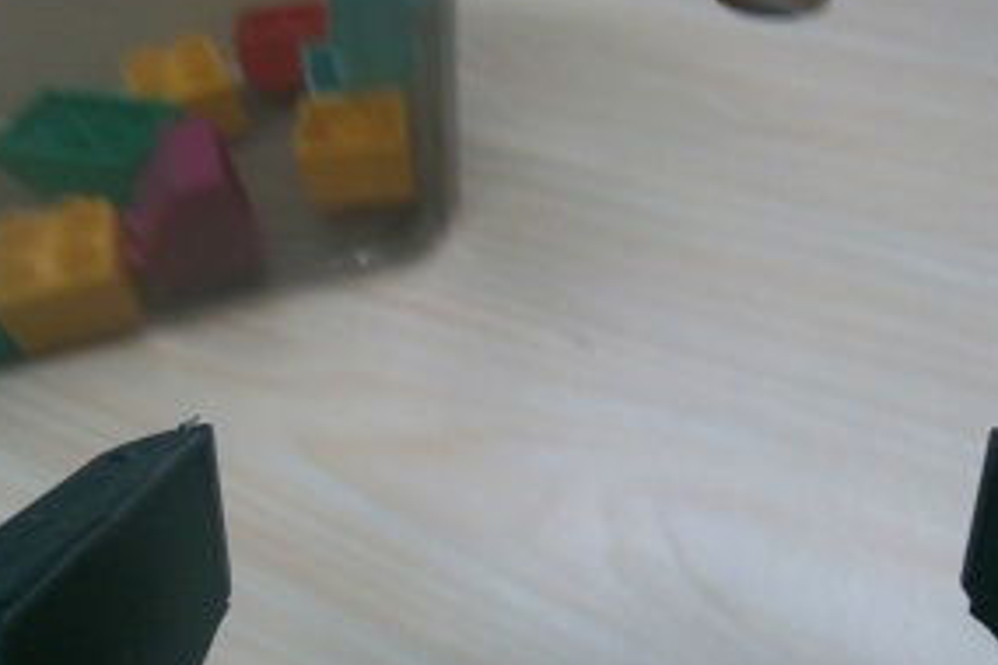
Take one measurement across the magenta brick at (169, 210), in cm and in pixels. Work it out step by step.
Actual size ≈ 2.8 cm
Endpoints: (127, 220), (244, 194)
Size in the image = √((244 - 127)² + (220 - 194)²) = 120 px
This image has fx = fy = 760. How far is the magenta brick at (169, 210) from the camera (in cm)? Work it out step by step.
Distance = focal length × actual size / size in the image = 760 × 2.8 / 120 = 17.7 cm
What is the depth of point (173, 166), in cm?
17.5
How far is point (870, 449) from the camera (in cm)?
18.3
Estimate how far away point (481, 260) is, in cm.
22.7
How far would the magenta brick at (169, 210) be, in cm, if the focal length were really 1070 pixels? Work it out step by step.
Distance = focal length × actual size / size in the image = 1070 × 2.8 / 120 = 25.0 cm
